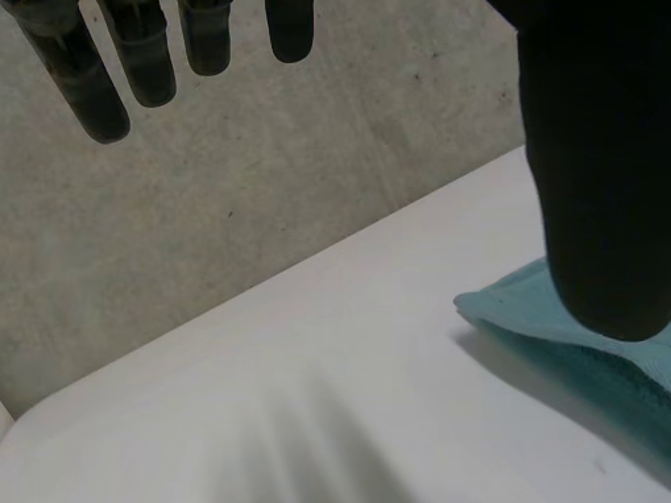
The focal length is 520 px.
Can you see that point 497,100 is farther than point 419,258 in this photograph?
Yes

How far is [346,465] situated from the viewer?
0.954 ft

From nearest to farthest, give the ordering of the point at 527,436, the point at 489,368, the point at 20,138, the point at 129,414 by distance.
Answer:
the point at 527,436
the point at 489,368
the point at 129,414
the point at 20,138

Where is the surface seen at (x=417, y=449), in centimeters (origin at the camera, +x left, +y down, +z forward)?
(-4.4, 10.7, 28.1)

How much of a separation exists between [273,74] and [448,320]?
1.353ft

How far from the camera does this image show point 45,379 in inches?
24.81

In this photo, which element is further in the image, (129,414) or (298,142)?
(298,142)

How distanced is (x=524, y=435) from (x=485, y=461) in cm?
2.4

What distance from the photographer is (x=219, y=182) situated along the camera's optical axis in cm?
65.3

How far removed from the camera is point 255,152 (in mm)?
660

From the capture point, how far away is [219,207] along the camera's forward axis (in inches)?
25.90

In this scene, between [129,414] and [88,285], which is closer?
[129,414]

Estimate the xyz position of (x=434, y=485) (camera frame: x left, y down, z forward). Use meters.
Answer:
(-0.048, 0.114, 0.253)

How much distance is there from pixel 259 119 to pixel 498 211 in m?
0.314

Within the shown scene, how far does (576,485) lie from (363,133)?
544 mm

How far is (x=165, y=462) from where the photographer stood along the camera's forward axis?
369 millimetres

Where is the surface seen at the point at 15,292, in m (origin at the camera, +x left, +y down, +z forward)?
(0.389, 0.050, 0.605)

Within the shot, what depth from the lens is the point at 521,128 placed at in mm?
763

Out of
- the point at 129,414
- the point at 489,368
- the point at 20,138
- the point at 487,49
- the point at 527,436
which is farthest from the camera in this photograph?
the point at 487,49

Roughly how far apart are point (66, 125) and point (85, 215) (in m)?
0.107

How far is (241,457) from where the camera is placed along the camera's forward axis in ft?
1.108

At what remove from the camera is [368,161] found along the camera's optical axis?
70.5 cm

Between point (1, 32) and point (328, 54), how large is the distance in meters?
0.382
